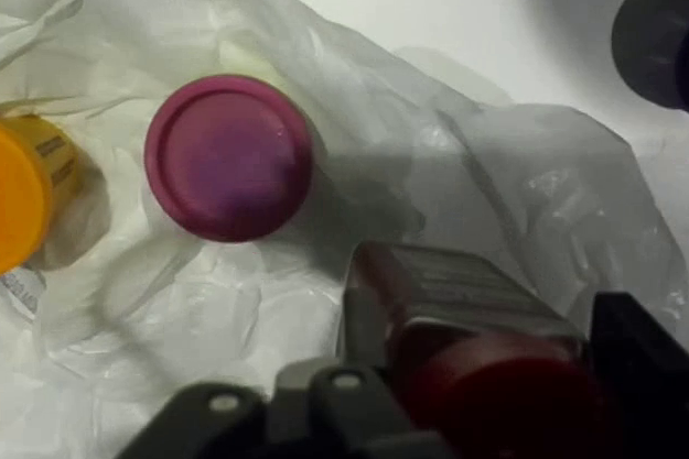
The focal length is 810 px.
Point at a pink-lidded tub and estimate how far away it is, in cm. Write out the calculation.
Pixel: (229, 157)
Endpoints: (144, 159), (313, 159)
Apparent size = 313 − 144 = 169 px
Physical size ≈ 5.0 cm
Distance = focal length × physical size / apparent size = 810 × 5.0 / 169 = 24.0 cm
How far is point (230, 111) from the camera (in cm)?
24.1
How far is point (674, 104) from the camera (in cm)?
28.9
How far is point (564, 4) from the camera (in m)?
0.28
